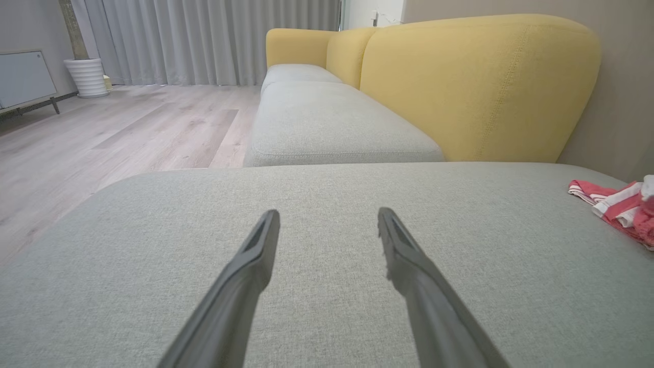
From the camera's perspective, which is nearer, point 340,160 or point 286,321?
point 286,321

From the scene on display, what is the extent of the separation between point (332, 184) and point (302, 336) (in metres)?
0.245

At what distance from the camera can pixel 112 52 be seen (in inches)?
116.85

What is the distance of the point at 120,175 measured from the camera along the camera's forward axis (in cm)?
114.4

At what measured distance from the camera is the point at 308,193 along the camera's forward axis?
0.372m

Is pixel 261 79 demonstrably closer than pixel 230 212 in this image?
No

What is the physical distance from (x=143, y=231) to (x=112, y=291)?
86 millimetres

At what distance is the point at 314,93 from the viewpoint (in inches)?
43.25

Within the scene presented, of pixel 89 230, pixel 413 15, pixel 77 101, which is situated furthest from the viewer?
pixel 77 101

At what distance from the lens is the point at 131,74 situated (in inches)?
123.11

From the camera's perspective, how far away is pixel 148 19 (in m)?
2.879

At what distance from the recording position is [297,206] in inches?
13.44

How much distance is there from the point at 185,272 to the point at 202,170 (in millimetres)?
265

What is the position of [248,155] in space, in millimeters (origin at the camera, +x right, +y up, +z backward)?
(-210, 105, -668)

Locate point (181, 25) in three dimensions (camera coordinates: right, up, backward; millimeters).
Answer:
(-1787, 2083, -2980)

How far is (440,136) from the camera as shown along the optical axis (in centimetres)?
79.0

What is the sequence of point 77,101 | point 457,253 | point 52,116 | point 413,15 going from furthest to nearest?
point 77,101, point 52,116, point 413,15, point 457,253

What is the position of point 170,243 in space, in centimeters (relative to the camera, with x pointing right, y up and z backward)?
(-17.5, -5.5, -27.6)

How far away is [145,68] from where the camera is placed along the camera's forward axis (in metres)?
3.129

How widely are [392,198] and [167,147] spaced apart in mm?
1523

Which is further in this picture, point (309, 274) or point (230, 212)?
point (230, 212)

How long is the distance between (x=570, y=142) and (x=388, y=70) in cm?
76.0

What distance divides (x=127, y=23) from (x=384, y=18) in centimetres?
308.3
